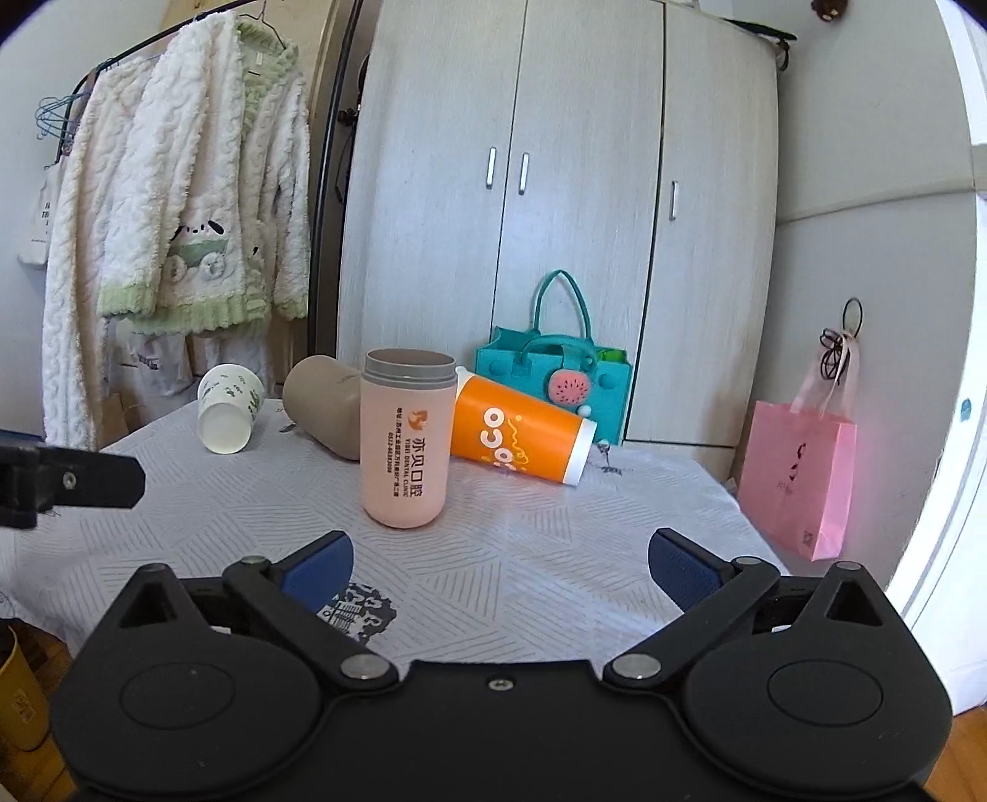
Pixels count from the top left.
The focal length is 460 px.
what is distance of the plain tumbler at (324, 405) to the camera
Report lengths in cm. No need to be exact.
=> Around 37 centimetres.
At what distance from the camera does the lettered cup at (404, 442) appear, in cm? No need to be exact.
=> 27 centimetres, roughly.
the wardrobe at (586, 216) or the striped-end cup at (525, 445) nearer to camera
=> It's the striped-end cup.
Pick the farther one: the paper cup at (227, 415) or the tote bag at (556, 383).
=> My answer is the tote bag.
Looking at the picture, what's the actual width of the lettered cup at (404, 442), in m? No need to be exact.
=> Around 0.06 metres across.
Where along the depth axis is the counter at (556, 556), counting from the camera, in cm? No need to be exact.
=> It's about 29 centimetres away.
